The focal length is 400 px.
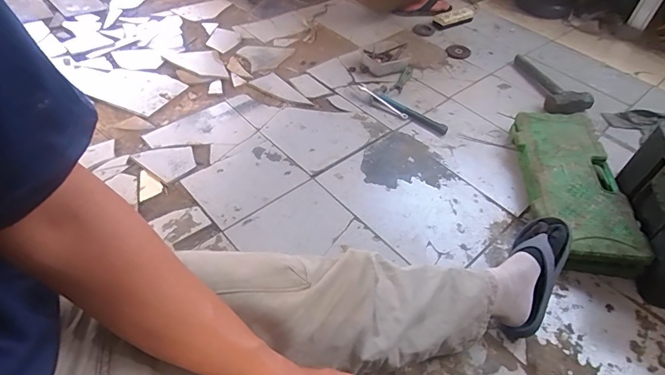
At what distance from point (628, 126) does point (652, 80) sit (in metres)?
0.369

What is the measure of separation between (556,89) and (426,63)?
0.439 metres

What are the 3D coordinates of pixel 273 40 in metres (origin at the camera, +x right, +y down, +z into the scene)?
(-0.217, -0.539, 1.468)

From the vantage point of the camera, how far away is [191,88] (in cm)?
121.7

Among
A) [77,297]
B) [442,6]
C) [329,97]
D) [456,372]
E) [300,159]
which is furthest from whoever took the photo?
[442,6]

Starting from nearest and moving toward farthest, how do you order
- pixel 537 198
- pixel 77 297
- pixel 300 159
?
pixel 77 297, pixel 537 198, pixel 300 159

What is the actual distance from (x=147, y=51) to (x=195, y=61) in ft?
0.540

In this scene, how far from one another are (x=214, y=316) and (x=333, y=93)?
1.011m

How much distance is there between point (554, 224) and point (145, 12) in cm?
154.7

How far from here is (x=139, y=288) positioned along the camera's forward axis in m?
0.305

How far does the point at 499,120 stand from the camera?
1217 millimetres

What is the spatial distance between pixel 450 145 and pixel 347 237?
1.464 ft

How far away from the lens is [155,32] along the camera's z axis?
1.434 m

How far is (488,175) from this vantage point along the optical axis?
40.90 inches

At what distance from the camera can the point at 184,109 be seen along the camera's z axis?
116.6 cm

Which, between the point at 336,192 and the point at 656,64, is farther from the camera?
the point at 656,64

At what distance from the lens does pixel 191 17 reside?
1506 mm

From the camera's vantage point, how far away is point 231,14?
5.375ft

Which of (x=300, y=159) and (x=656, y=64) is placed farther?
(x=656, y=64)

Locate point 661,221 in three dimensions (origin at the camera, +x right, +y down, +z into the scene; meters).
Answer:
(0.670, 0.068, 0.802)

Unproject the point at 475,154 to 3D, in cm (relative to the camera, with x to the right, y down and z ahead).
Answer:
(39.8, -9.2, 110.4)

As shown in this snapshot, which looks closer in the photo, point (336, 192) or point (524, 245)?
point (524, 245)

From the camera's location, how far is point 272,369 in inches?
14.54
